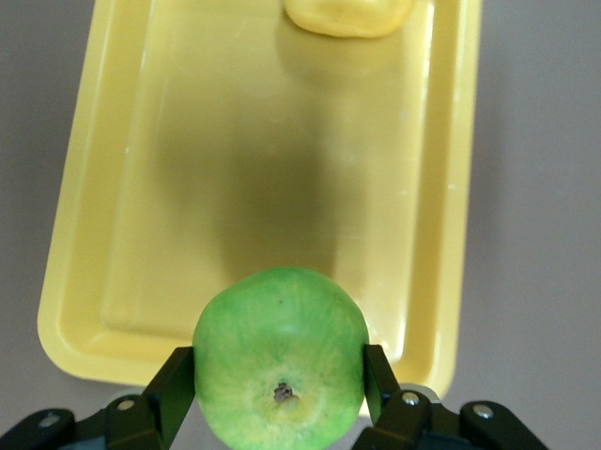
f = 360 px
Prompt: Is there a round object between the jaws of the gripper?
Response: Yes, there is.

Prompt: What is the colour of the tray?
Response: The tray is yellow.

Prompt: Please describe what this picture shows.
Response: A black gripper has a round green fruit resembling an apple between its jaws, near a yellow tray on a grey surface, with a yellow object partly visible at the top.

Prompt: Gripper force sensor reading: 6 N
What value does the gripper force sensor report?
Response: The gripper force sensor reports 6 N.

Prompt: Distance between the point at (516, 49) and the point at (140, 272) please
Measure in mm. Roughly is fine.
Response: 321 mm.

